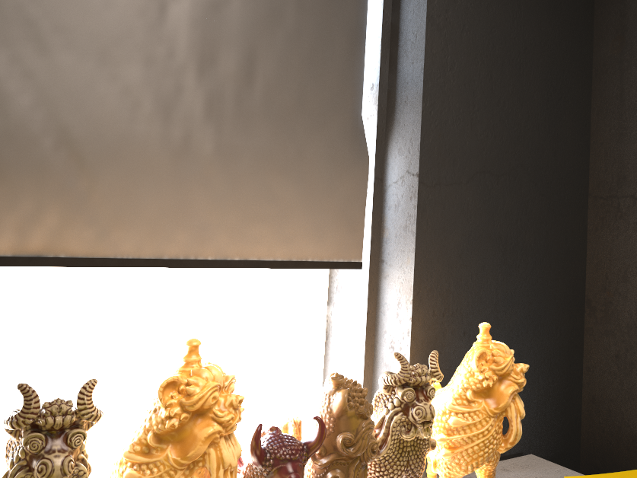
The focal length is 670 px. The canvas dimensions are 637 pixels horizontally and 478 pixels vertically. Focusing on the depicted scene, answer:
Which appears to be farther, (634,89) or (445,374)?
(634,89)

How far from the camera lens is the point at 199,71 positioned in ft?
7.62

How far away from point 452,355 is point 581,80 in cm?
149

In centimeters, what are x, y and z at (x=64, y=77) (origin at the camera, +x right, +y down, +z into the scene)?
(-80, -51, 206)

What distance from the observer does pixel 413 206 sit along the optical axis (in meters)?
2.66

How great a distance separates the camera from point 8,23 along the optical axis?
6.40 ft

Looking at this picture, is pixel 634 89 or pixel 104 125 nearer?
pixel 104 125

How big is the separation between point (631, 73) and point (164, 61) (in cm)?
216

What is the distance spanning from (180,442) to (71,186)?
2.98 ft

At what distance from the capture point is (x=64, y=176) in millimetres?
2077

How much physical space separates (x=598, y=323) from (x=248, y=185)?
184 cm

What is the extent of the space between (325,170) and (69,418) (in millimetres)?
1433

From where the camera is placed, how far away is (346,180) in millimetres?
2704

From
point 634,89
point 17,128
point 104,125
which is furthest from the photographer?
point 634,89

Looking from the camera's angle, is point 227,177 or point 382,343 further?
point 382,343

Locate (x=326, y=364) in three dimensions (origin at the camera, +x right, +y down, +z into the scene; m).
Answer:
(0.04, 0.55, 3.03)

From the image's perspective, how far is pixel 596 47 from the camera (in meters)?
3.23

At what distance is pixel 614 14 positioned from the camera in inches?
124

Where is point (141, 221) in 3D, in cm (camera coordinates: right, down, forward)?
(-59, -6, 224)

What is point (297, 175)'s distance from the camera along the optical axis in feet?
8.44

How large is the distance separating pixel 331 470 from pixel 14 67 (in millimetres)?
1499

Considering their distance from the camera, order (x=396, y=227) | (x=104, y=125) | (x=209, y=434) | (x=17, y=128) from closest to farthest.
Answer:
(x=209, y=434) → (x=17, y=128) → (x=104, y=125) → (x=396, y=227)

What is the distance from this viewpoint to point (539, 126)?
9.98ft
